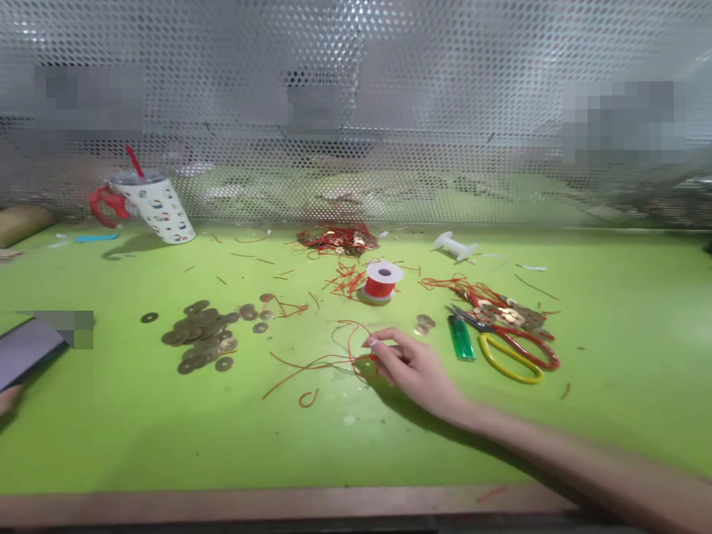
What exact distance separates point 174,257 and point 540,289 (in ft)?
2.462

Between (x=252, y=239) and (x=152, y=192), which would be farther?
(x=252, y=239)

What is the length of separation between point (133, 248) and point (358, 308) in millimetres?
522

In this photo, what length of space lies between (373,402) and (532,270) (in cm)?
49.7

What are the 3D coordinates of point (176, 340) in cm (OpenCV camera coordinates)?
(-25.6, 13.9, 30.7)

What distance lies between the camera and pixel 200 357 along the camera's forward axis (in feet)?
0.969

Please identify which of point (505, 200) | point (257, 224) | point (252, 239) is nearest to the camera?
point (252, 239)

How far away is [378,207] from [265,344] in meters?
0.603

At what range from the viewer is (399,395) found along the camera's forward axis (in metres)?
0.291

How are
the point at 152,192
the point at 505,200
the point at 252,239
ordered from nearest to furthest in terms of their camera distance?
the point at 152,192
the point at 252,239
the point at 505,200

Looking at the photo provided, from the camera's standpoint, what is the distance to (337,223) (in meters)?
0.627

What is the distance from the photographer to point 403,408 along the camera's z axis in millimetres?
280

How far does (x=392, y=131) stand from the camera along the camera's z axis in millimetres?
892

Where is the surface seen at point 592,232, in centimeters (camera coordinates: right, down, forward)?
(64.2, -12.7, 71.6)

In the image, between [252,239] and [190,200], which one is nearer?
[252,239]

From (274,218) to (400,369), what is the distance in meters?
0.555

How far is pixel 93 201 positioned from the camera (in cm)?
36.3

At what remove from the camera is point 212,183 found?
679 mm

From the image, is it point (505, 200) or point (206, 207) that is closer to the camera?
point (206, 207)

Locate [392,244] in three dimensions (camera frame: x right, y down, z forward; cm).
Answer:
(8.5, -7.3, 58.2)

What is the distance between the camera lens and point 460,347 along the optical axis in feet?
1.176

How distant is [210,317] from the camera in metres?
0.347

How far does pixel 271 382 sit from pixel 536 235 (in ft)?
2.431
